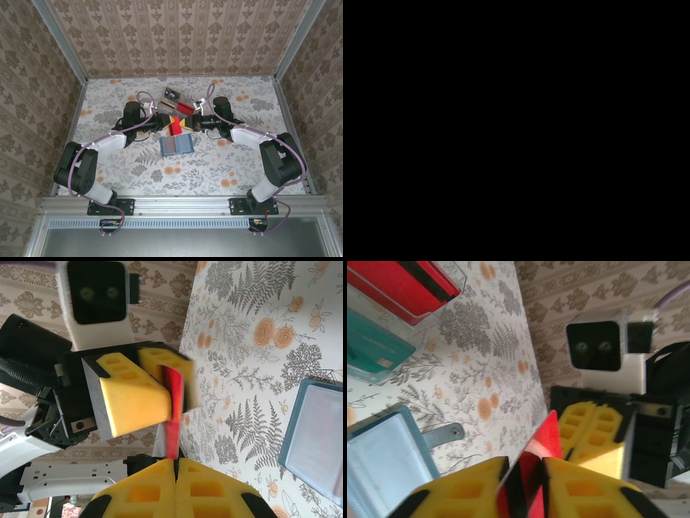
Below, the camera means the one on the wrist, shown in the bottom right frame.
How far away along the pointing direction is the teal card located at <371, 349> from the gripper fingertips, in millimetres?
101 mm

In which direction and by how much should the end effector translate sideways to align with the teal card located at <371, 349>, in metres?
left by 0.127 m

